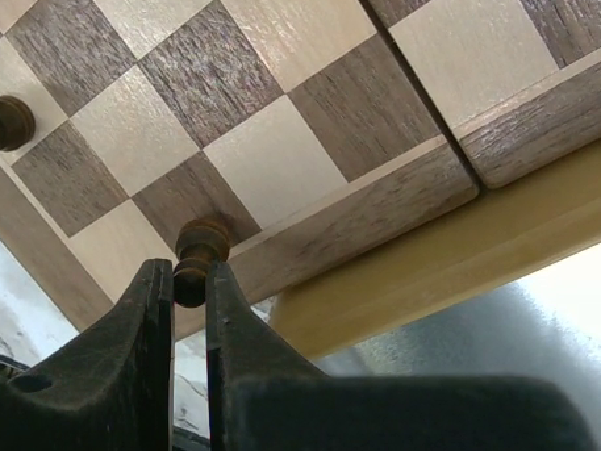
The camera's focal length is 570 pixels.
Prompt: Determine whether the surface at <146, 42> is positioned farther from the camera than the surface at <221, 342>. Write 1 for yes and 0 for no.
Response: 1

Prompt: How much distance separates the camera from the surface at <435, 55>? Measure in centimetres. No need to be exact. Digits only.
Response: 14

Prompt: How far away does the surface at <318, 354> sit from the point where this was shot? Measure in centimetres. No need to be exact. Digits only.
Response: 15

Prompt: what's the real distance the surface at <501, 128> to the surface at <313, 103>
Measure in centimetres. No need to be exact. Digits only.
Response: 5

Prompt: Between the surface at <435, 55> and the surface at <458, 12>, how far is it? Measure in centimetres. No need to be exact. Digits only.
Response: 1

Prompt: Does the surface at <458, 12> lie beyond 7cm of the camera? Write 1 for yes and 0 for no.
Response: 1

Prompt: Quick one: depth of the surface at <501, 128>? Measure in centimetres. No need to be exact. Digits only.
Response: 15

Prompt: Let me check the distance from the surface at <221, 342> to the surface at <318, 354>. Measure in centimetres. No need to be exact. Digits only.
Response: 6

